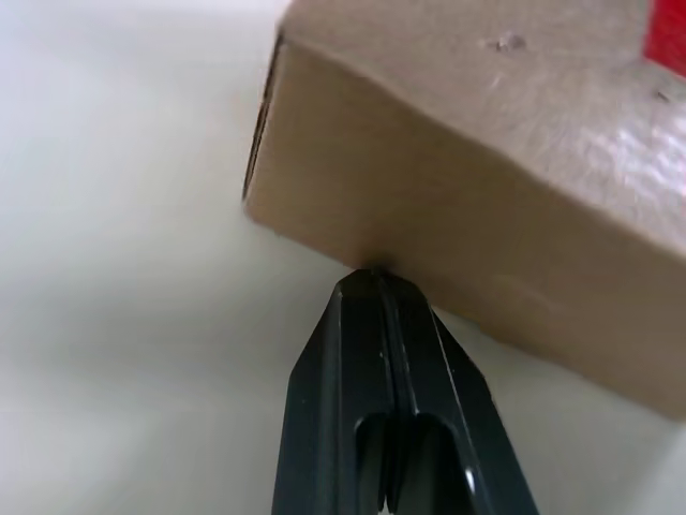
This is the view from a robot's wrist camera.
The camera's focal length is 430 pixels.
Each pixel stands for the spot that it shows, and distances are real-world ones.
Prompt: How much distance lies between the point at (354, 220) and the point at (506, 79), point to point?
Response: About 3.3 centimeters

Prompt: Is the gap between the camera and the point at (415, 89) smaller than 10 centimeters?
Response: Yes

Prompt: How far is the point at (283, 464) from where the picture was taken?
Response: About 5.4 centimeters

